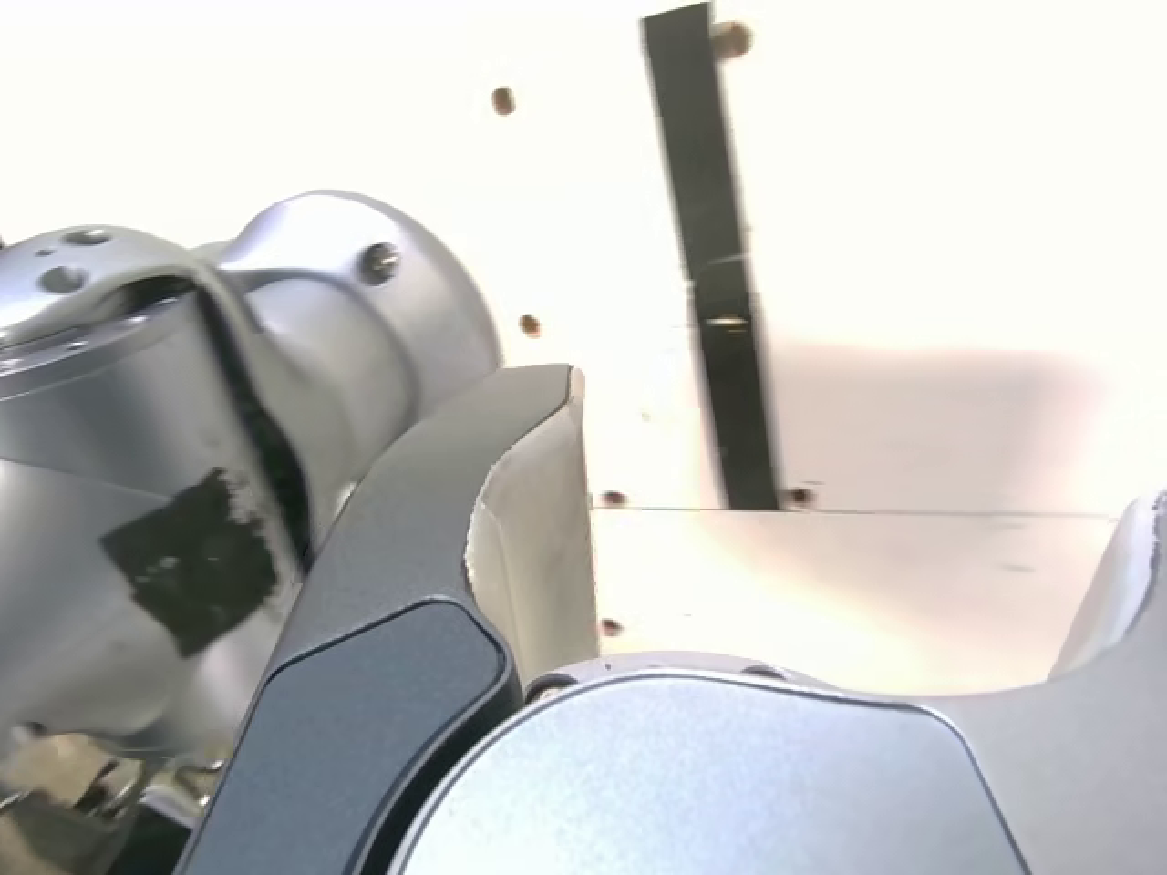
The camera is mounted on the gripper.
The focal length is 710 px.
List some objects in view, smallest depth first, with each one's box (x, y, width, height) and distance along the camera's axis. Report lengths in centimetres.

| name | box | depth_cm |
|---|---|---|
| black tape strip | [100, 468, 177, 188] | 15.8 |
| black tape strip | [642, 4, 138, 506] | 17.4 |
| black tape strip | [197, 292, 117, 275] | 17.9 |

